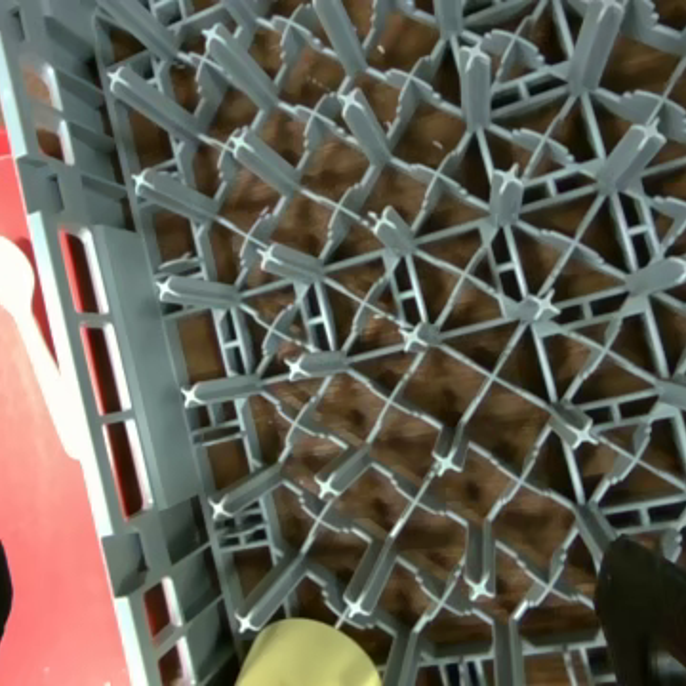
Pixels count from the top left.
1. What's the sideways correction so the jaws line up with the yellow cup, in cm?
right 0.2
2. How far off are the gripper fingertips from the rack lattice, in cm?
25.4
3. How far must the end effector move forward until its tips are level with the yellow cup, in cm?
14.5
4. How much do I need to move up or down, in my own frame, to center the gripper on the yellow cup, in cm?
down 20.2
